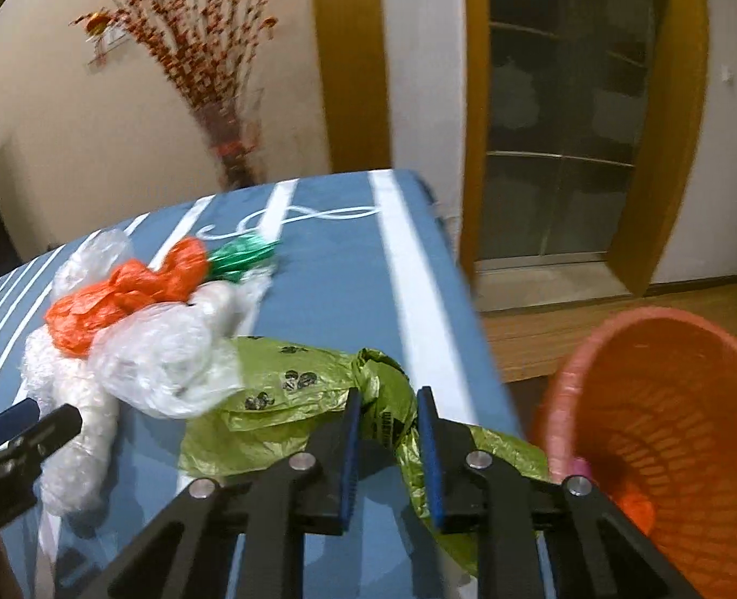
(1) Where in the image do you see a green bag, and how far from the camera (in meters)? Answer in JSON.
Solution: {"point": [306, 397], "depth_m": 0.128}
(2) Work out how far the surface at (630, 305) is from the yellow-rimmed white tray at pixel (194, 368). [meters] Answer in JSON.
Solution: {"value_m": null}
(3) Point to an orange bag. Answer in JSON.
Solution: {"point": [121, 297]}
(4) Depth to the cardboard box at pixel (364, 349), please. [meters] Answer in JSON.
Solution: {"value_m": null}
